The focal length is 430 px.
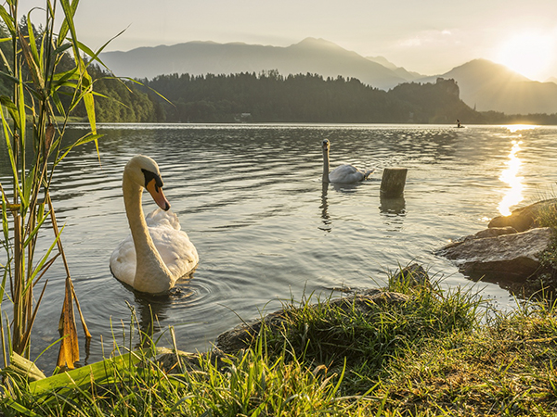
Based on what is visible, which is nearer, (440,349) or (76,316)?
(440,349)

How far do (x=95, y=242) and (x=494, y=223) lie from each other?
8.02 m

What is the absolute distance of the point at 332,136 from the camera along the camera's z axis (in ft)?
189

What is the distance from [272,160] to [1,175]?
13589 millimetres

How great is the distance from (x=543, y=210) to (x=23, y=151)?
7829 mm

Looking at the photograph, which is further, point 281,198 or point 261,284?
point 281,198

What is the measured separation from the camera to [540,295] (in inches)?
225

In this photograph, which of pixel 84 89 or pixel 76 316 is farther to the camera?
pixel 76 316

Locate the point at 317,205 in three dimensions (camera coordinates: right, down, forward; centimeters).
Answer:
(111, -9, 1218)

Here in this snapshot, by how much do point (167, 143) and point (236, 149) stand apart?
932cm

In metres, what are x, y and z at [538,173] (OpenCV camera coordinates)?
(11.14, -1.49, 18.83)

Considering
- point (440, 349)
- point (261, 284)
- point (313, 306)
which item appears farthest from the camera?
point (261, 284)

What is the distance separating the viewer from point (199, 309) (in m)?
5.25

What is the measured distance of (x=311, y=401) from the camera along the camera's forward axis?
2109mm

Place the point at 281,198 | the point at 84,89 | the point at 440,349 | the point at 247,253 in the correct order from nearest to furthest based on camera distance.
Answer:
the point at 84,89, the point at 440,349, the point at 247,253, the point at 281,198

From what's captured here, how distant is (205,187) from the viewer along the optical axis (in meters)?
14.8

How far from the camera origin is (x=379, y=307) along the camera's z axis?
356cm

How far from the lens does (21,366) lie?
2538 mm

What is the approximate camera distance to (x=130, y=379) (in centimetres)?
255

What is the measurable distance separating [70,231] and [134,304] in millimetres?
4249

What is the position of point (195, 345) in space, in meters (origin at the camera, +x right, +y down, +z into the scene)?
(-0.87, 1.43, 4.40)

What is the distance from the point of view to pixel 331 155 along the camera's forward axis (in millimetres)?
29710

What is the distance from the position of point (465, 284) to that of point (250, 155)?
75.7 ft
